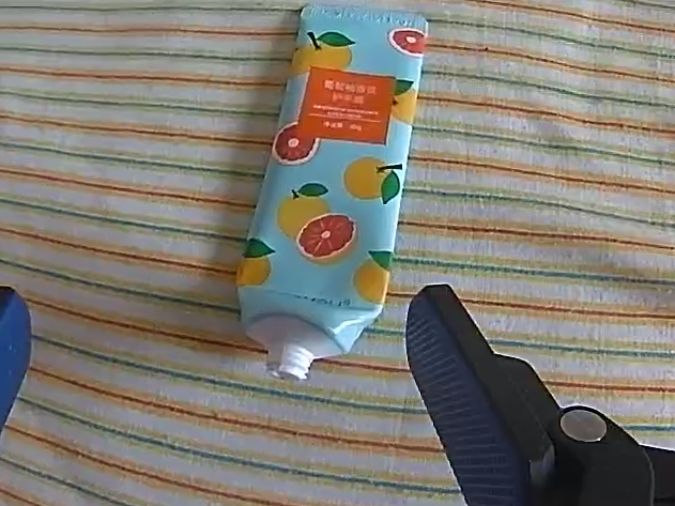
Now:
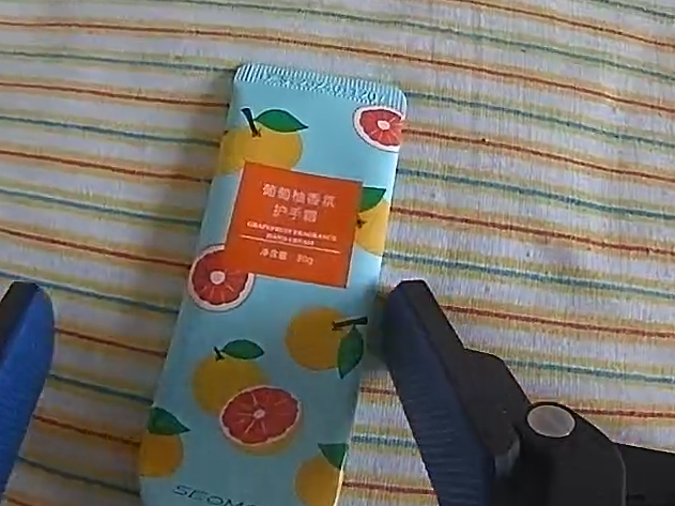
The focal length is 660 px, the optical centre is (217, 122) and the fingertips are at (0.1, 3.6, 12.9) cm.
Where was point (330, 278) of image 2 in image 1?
[374, 138]
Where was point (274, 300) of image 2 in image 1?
[334, 154]
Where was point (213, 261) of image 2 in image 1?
[290, 132]
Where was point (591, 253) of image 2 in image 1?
[574, 126]
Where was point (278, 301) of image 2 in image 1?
[337, 155]
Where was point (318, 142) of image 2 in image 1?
[363, 52]
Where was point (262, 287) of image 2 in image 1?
[325, 147]
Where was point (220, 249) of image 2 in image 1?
[295, 124]
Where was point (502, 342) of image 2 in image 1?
[509, 189]
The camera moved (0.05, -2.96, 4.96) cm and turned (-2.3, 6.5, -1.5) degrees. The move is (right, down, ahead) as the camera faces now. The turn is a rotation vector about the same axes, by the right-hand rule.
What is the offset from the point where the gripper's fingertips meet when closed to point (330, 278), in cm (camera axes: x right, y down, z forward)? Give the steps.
In image 1: (374, 138)
Lens distortion: small
Corrected for the turn = (374, 138) rotated by (2.3, -6.5, 1.5) degrees = (296, 114)
Disparity in y = 114 - 278 = -164 px
Pixels from centre = 114 - 122 = -8 px
Depth = (focal length × move down - pixels from centre × move ahead) / disparity = (660 × (-2.96) - (-8) × 4.96) / (-164) = (-1953.6 - (-39.68)) / (-164) = -1913.92 / (-164) = 11.7 cm
Right of the camera = (x - centre x) × depth / focal length = (330 - 217) × 11.7 / 660 = 2.0 cm
Down from the camera = (y - centre y) × depth / focal length = (278 - 122) × 11.7 / 660 = 2.8 cm
Offset = (right, down, depth) - fingertips = (2.0, 2.8, 11.7) - (0.1, 3.6, 12.9) = (1.9, -0.8, -1.2) cm
Is that point where the fingertips would close? maybe
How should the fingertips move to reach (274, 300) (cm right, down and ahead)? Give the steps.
In image 1: (334, 154)
Lens distortion: small
Corrected for the turn = (334, 154) rotated by (2.3, -6.5, 1.5) degrees = (257, 129)
Disparity in y = 129 - 300 = -171 px
Pixels from centre = 129 - 122 = 7 px
Depth = (focal length × move down - pixels from centre × move ahead) / disparity = (660 × (-2.96) - 7 × 4.96) / (-171) = (-1953.6 - 34.72) / (-171) = -1988.32 / (-171) = 11.6 cm
Right of the camera = (x - centre x) × depth / focal length = (274 - 217) × 11.6 / 660 = 1.0 cm
Down from the camera = (y - centre y) × depth / focal length = (300 - 122) × 11.6 / 660 = 3.1 cm
Offset = (right, down, depth) - fingertips = (1.0, 3.1, 11.6) - (0.1, 3.6, 12.9) = (0.9, -0.5, -1.3) cm
Is that point where the fingertips would close? yes
